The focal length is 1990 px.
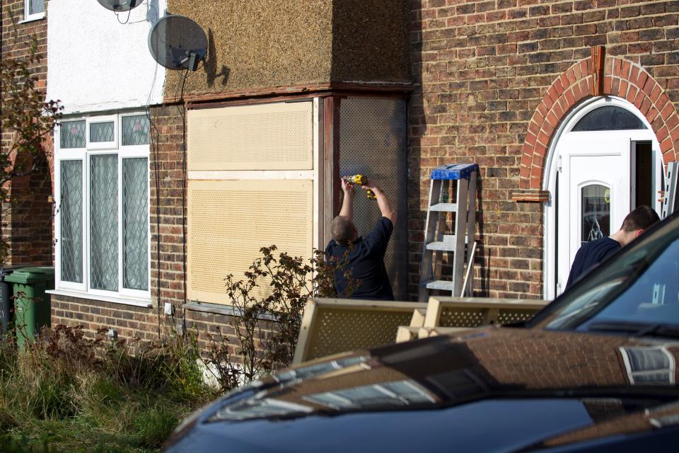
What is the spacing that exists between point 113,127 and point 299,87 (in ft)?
18.4

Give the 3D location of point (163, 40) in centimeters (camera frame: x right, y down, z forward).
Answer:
(-187, -196, 2105)

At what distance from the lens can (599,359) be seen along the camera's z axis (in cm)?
530

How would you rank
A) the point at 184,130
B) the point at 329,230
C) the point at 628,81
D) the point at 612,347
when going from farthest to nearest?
1. the point at 184,130
2. the point at 329,230
3. the point at 628,81
4. the point at 612,347

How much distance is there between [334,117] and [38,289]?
869cm

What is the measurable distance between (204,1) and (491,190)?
488 cm

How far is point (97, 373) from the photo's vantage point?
1872 cm

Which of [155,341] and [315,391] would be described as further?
[155,341]

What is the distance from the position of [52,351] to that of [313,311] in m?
9.84

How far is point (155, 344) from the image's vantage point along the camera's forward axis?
2122 cm

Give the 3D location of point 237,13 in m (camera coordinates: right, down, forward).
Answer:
(-1.03, -2.14, 20.05)

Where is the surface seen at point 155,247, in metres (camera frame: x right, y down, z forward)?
(-2.09, 0.24, 22.53)

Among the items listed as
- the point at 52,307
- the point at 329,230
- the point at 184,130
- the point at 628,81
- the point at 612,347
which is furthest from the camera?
the point at 52,307

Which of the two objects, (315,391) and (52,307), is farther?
(52,307)

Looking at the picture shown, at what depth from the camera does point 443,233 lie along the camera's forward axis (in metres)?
18.1

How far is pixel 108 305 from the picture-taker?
23922mm

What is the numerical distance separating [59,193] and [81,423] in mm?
9375

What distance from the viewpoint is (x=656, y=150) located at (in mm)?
15383

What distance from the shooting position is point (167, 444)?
5891 millimetres

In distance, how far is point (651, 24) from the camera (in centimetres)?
1527

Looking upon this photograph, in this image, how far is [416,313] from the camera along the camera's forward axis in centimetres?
967

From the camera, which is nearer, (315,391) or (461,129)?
(315,391)

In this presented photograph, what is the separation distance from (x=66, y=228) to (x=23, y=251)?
3.03 m
